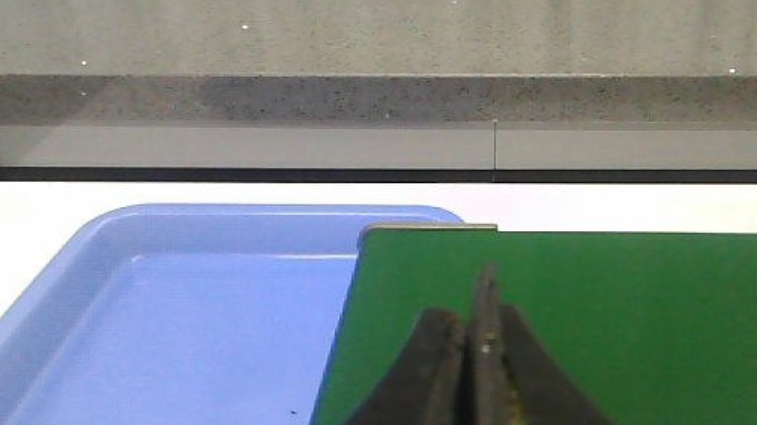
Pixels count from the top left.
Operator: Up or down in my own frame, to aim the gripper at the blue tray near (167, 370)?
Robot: down
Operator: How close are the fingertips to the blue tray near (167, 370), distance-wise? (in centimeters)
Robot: 35.0 cm
